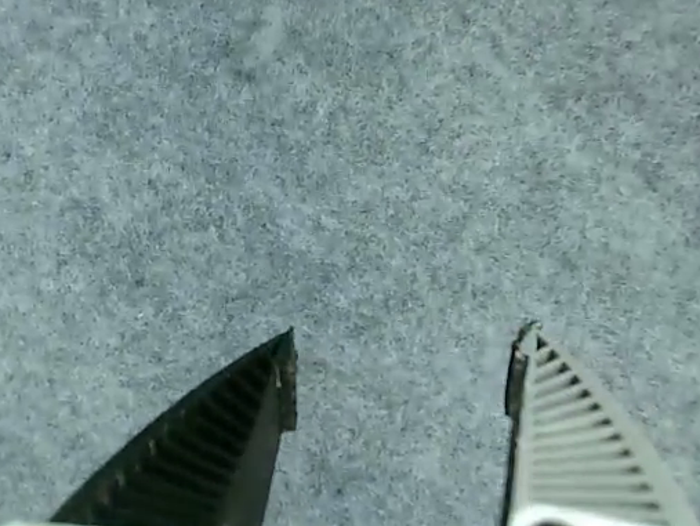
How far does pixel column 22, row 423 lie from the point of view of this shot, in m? Approximately 0.205 m.
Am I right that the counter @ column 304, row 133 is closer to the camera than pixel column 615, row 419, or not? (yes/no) no
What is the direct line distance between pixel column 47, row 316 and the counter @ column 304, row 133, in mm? Roughly 103 mm in a straight line.
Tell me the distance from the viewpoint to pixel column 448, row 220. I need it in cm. About 19.4 cm.
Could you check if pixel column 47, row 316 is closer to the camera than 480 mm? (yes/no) yes
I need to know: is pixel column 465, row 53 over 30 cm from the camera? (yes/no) no
